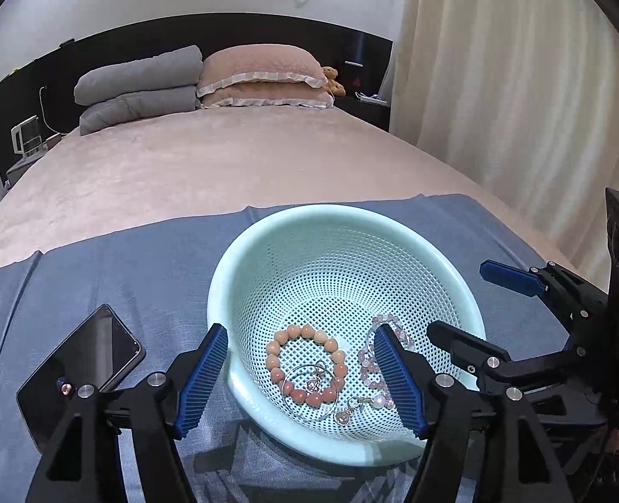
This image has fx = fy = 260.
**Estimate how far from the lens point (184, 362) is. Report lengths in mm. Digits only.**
85

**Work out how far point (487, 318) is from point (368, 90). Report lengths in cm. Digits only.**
177.0

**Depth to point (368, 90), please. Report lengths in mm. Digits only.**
1553

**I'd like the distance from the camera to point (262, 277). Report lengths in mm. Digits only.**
214

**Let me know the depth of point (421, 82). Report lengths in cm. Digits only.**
116.1

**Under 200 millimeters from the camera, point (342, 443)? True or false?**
true

